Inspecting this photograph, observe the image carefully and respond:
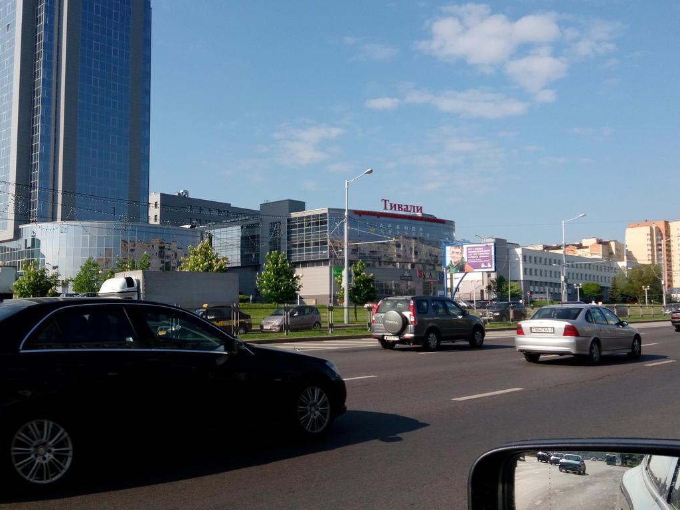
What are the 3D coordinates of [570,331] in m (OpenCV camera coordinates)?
(5.67, 1.89, 15.65)

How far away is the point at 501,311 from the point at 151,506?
4890 centimetres

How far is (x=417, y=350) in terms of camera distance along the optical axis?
821 inches

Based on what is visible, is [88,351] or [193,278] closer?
[88,351]

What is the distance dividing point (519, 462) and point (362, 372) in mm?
12243

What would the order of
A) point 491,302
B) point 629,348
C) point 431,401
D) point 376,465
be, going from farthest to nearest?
1. point 491,302
2. point 629,348
3. point 431,401
4. point 376,465

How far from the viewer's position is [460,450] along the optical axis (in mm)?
6772

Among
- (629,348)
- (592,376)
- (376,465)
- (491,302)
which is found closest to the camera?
(376,465)

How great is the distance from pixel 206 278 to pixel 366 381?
23.4 m

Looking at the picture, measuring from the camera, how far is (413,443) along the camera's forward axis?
707 centimetres

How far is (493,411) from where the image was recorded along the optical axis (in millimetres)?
9144

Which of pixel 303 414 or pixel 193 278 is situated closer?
pixel 303 414

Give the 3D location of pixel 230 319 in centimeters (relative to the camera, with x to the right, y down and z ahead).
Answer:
(-523, 311, 2973)

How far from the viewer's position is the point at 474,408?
30.7 ft

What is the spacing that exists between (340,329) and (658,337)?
604 inches

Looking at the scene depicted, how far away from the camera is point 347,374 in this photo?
1366 centimetres

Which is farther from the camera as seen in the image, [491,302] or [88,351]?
[491,302]

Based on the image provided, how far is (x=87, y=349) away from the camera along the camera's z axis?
5.47 meters

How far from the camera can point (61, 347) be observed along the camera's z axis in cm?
535

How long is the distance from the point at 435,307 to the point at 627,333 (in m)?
5.97

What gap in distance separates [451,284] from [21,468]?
5673cm

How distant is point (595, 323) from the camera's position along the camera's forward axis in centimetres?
1629

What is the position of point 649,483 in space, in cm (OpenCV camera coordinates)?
(81, 60, 167)
